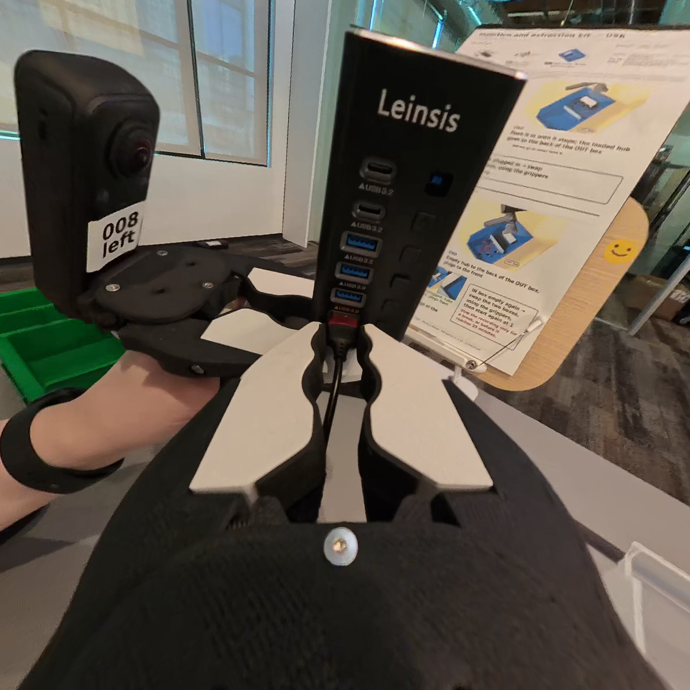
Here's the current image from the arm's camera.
Determine whether the surface at (617, 228) is positioned farther from the camera than the surface at (240, 110). (Y/N) N
Determine whether the surface at (667, 572) is positioned farther from the camera than the surface at (270, 132). (Y/N) N
Determine whether the surface at (360, 669) is positioned farther from the camera than the surface at (163, 159). (Y/N) N
Check whether the distance from the camera to the surface at (218, 0) is below 400 cm. (Y/N) Y
How distant is the surface at (240, 110) from the surface at (667, 572)? (Unit: centimetres) 362
Judging from the image, how far is the surface at (360, 669) from the surface at (218, 0)? (Unit: centimetres) 360
